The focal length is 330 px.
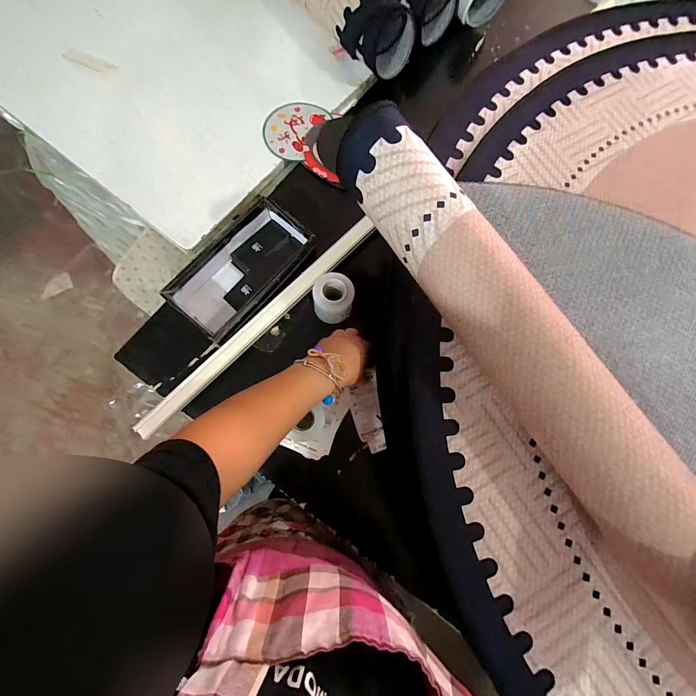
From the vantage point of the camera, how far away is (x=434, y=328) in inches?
15.34

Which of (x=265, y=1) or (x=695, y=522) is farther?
(x=265, y=1)

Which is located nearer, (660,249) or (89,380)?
(660,249)

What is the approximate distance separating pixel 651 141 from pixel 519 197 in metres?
0.241

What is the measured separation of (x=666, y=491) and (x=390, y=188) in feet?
1.196

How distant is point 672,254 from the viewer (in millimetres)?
419

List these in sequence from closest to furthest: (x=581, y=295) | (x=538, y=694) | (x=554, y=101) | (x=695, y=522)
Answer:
(x=695, y=522)
(x=538, y=694)
(x=581, y=295)
(x=554, y=101)

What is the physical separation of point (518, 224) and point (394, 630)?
17.48 inches

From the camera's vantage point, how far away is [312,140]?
0.590 metres

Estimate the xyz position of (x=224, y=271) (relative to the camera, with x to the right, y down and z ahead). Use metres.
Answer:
(-0.199, -0.123, 0.525)

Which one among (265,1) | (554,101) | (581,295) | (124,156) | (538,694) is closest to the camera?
(538,694)

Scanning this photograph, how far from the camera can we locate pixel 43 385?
1.095 metres

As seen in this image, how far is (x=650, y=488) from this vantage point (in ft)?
0.887

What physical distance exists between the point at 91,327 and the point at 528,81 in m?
1.495

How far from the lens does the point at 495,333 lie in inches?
12.15

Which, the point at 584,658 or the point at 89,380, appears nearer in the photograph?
the point at 584,658

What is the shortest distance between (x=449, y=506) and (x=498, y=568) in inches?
3.08

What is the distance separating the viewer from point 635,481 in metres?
0.273

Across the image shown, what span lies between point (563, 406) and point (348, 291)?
0.970 ft

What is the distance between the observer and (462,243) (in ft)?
1.037

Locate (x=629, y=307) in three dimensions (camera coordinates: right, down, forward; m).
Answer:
(0.350, -0.050, 0.404)

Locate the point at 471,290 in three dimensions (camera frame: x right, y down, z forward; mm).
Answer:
(119, -55, 314)

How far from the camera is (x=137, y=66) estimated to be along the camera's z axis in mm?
627
